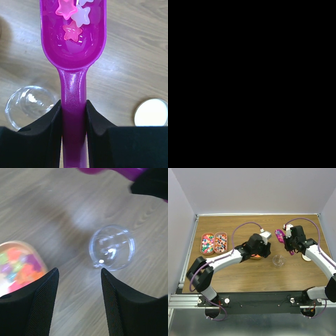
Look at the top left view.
Given pixel (74,97) and pixel (24,29), the farther one from the lens is pixel (24,29).
Between pixel (29,90) and the magenta scoop located at (72,59), the distance is 7 inches.
The camera is separated from the magenta scoop located at (72,59) by 5 inches.
